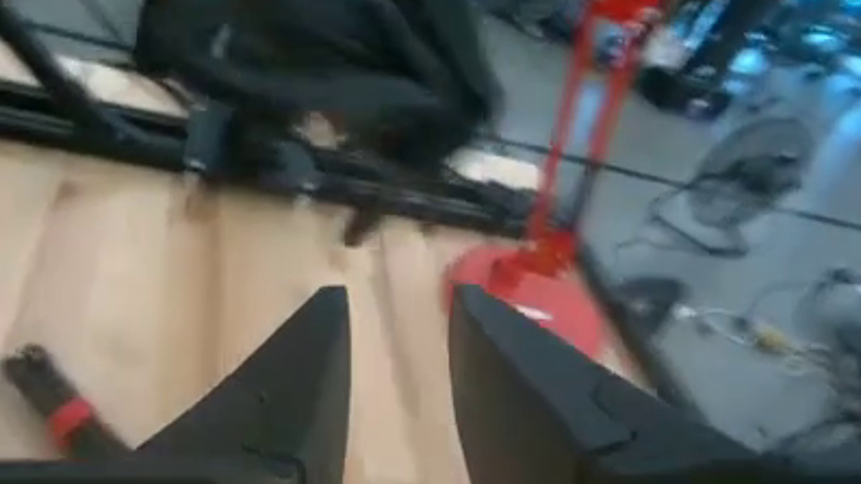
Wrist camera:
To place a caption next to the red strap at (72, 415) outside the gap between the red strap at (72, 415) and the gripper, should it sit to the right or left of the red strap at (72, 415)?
left
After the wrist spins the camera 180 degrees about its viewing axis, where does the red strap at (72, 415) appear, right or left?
right
